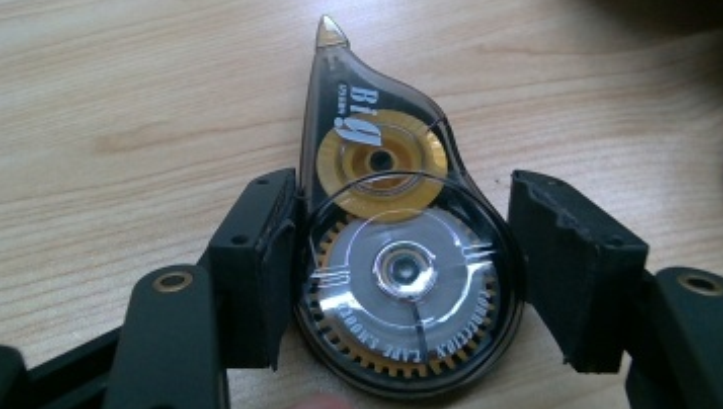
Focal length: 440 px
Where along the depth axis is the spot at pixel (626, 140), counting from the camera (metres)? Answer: Approx. 0.123 m
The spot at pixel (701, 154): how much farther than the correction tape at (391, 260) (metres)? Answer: Approx. 0.038 m
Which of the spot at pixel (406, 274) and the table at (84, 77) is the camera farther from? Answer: The table at (84, 77)
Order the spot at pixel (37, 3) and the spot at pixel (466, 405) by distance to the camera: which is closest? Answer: The spot at pixel (466, 405)
